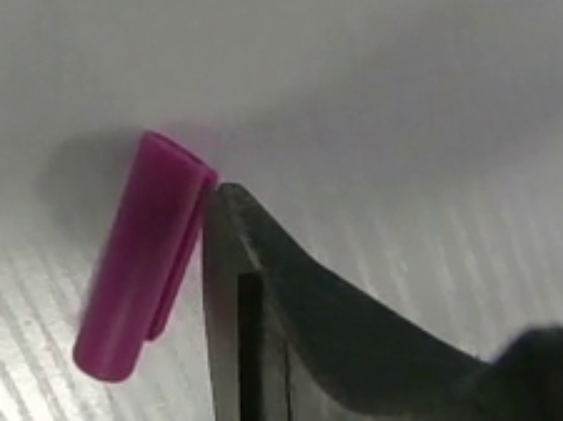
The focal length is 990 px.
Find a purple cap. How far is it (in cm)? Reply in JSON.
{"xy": [171, 179], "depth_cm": 15.6}
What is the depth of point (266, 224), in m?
0.123
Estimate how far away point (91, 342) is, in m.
0.163
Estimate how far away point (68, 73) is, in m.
0.160
